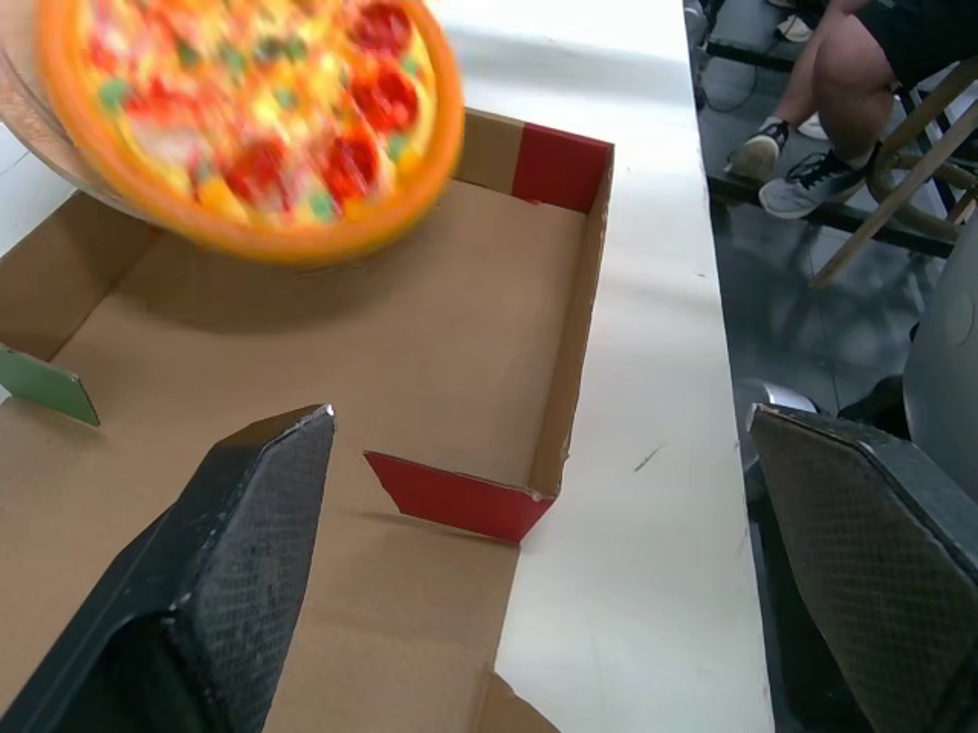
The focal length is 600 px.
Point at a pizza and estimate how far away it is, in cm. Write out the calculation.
Position in the image: (283, 118)
Opposite edges: (63, 120), (443, 120)
Size in pixels = 443 - 63 = 380 px
True size ≈ 14.5 cm
Depth = focal length * true size / size in pixels = 600 * 14.5 / 380 = 22.9 cm
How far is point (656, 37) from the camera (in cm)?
51.7
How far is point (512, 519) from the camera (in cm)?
20.5
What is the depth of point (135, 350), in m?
0.252
